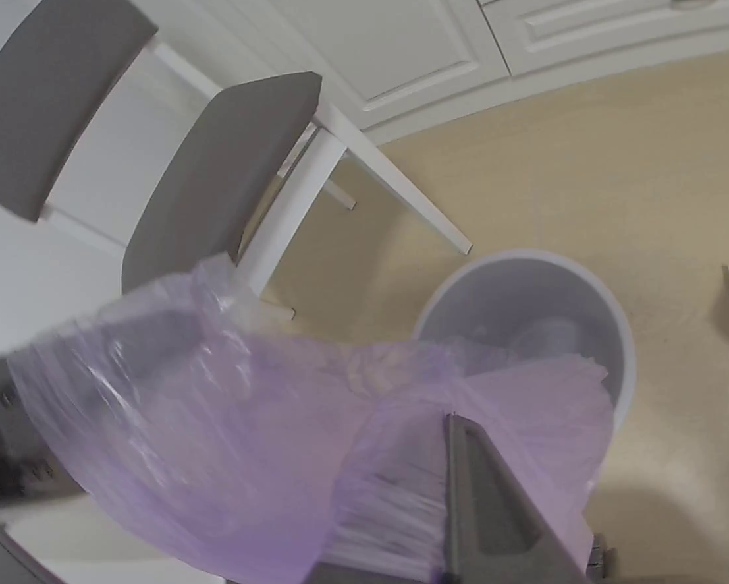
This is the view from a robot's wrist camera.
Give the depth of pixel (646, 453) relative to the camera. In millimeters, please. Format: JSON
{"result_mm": 353}
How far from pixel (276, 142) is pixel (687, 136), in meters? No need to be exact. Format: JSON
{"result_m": 0.66}
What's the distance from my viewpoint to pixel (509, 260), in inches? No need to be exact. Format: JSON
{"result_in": 13}
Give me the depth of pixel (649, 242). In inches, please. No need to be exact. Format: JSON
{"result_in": 16}
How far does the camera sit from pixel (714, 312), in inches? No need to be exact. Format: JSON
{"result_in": 13}
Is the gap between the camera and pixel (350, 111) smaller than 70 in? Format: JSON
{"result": true}
